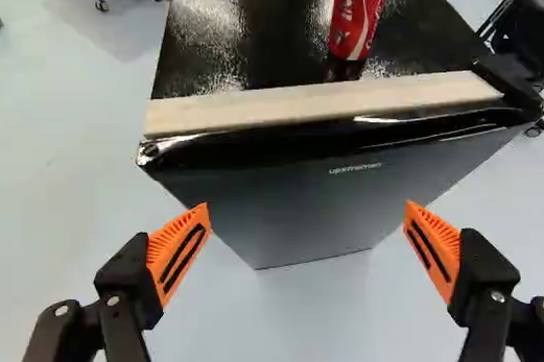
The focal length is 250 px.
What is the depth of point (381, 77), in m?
0.32
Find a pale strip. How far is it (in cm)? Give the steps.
Pixel: (318, 106)
Edge pixels: (146, 118), (490, 86)
Size in the image = sqrt((490 - 146)^2 + (118 - 86)^2) = 345 px
Actual size: about 41.8 cm
Depth = focal length * actual size / size in the image = 250 * 41.8 / 345 = 30.3 cm
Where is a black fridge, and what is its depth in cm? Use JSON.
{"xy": [297, 196], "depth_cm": 37.0}
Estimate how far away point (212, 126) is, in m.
0.27
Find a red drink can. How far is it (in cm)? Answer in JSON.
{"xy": [360, 7], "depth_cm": 27.2}
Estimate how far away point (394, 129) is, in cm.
29.2
